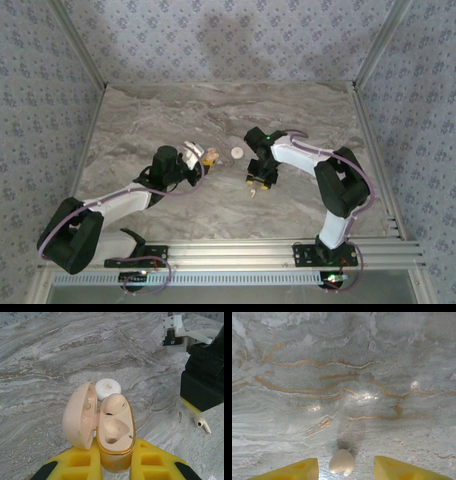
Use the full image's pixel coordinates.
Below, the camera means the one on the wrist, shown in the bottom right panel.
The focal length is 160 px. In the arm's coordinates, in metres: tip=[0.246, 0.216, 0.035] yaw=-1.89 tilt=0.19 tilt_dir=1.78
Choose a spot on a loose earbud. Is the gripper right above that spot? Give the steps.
Loose earbud: at (342, 462)
Spot straight below the gripper: (351, 437)
Offset right in the picture ≈ -0.004 m
Offset up in the picture ≈ -0.015 m
Picture right, in the arm's axes = (cos(yaw), sin(yaw)) = (cos(-1.89), sin(-1.89)) = (-0.314, -0.949)
Picture up, in the arm's axes = (-sin(yaw), cos(yaw)) = (0.949, -0.314)
Move = offset right × picture right + offset up × picture up = -0.004 × (-0.314, -0.949) + (-0.015) × (0.949, -0.314) = (-0.013, 0.009) m
Goal = tip + move = (0.246, 0.216) + (-0.013, 0.009) = (0.233, 0.225) m
Distance to move = √((-0.013)² + 0.009²) = 0.016 m
Lined up (within 0.02 m)? 0.016 < 0.02, so yes
